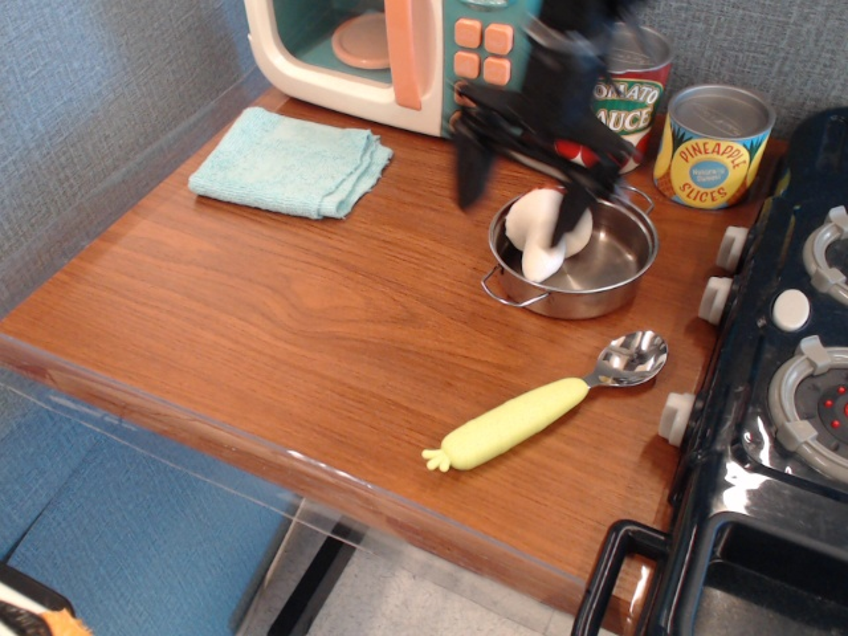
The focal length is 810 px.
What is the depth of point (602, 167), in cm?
38.9
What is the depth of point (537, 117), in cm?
38.8
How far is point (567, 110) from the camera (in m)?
0.386
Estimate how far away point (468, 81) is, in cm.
41.6
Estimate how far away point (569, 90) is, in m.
0.375
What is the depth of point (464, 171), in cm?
42.8
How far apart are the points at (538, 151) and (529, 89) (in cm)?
3.6
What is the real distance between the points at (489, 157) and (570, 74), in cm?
8.1
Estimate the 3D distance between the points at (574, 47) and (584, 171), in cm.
6.2
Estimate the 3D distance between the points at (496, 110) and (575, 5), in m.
0.069
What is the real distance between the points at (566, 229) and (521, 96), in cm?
7.1
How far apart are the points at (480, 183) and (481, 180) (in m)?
0.002
